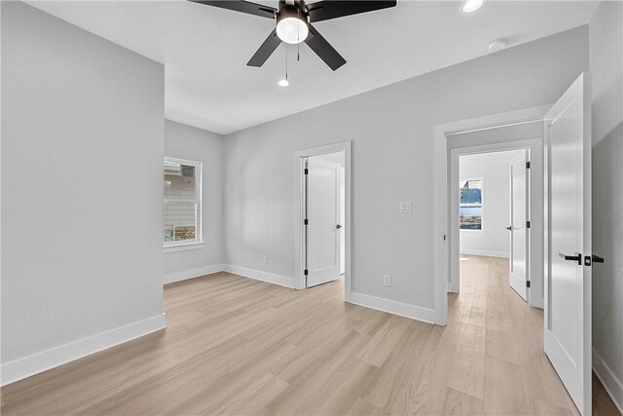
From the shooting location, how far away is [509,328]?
8.76ft

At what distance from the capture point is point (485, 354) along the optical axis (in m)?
2.22

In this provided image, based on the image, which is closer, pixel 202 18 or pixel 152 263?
pixel 202 18

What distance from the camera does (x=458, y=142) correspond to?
381 cm

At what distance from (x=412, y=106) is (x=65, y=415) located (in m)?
3.85

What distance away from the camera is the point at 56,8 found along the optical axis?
199cm

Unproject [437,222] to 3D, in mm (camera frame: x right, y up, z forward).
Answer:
(1339, -155, 2775)

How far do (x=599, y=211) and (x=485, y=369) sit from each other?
144 cm

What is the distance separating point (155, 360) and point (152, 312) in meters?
0.64

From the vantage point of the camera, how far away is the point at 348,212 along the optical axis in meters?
3.47

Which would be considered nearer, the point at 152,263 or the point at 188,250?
the point at 152,263

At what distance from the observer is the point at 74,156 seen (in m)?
2.18

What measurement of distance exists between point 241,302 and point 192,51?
2.94m

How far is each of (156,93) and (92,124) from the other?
684 millimetres

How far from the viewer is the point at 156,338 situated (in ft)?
8.30

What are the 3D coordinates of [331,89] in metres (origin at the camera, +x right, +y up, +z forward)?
(0.25, 1.48, 3.26)

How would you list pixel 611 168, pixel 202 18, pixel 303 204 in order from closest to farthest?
pixel 611 168
pixel 202 18
pixel 303 204

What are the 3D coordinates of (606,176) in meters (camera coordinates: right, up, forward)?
(2.06, 0.22, 1.82)

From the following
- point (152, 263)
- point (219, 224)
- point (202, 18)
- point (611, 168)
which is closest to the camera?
point (611, 168)

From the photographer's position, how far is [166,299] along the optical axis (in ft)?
11.8

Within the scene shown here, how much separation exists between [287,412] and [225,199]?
4213 millimetres

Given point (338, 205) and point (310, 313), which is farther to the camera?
point (338, 205)

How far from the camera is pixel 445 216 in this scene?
275 cm
